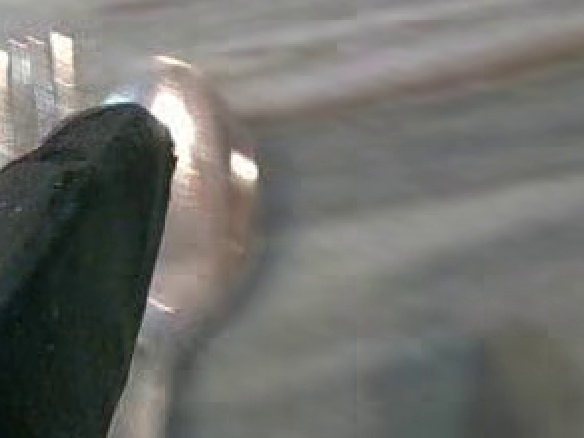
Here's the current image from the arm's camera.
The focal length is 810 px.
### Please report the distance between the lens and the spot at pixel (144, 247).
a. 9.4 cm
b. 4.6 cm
a

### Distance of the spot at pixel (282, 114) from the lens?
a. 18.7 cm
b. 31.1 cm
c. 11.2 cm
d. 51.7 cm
a

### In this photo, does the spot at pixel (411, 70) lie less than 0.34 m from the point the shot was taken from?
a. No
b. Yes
b

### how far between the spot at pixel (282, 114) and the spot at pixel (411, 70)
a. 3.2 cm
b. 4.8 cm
a

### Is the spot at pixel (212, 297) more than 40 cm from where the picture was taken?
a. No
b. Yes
a

